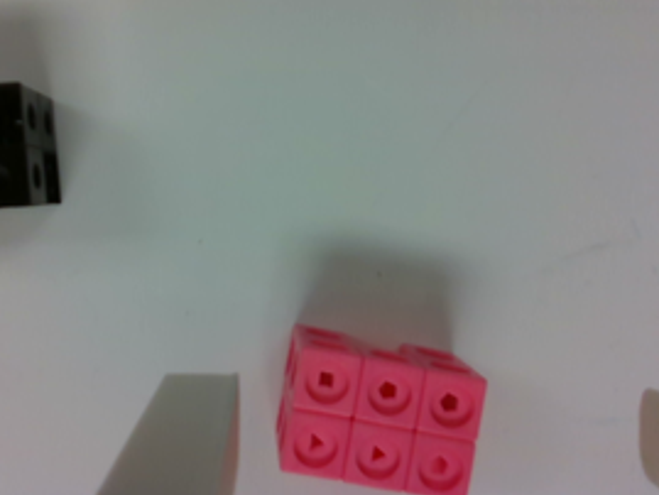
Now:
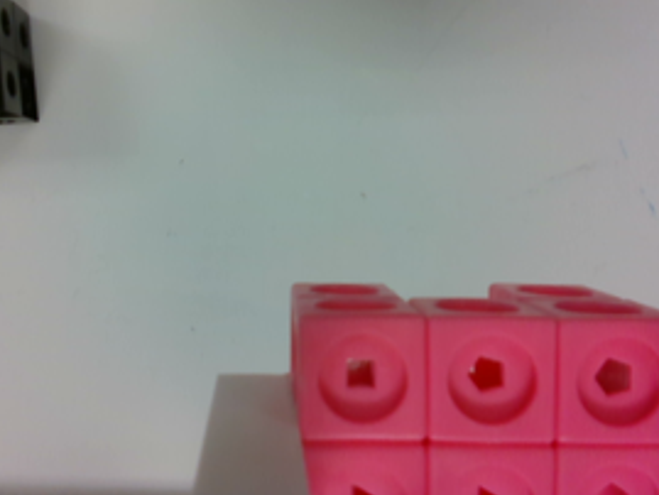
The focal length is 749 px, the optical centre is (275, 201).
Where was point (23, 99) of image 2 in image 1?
[47, 186]
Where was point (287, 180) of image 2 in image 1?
[304, 259]
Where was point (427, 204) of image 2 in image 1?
[442, 283]
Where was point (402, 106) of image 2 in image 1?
[417, 187]
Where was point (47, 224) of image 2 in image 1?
[69, 304]
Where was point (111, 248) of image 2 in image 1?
[131, 328]
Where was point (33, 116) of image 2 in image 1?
[55, 200]
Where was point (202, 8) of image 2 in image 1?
[220, 92]
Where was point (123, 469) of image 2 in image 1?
out of view
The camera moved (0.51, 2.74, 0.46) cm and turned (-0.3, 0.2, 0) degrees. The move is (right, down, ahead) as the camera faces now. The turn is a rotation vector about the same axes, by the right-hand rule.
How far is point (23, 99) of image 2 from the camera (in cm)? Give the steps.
Match in image 1: (47, 186)
Lens distortion: small
Without the rotation = (47, 186) rotated by (0.3, -0.2, 0) degrees = (44, 182)
Parallax in y = 182 − 99 = 83 px
Pixels from centre = 182 − 201 = -19 px
Depth = (focal length × move down − pixels from centre × move ahead) / parallax = (749 × 2.74 − (-19) × 0.46) / 83 = (2052.26 − (-8.74)) / 83 = 2061 / 83 = 24.8 cm
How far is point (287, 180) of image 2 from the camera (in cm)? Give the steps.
Match in image 1: (304, 259)
Lens distortion: small
Without the rotation = (304, 259) rotated by (0.3, -0.2, 0) degrees = (301, 255)
Parallax in y = 255 − 180 = 75 px
Pixels from centre = 255 − 201 = 54 px
Depth = (focal length × move down − pixels from centre × move ahead) / parallax = (749 × 2.74 − 54 × 0.46) / 75 = (2052.26 − 24.84) / 75 = 2027.42 / 75 = 27.0 cm
